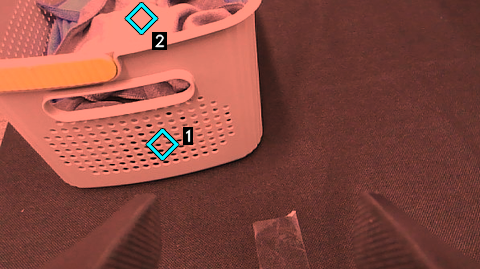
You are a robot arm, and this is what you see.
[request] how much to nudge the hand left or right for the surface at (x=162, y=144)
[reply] Left 0.086 metres.
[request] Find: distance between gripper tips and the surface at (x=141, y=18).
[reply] 0.361 metres.
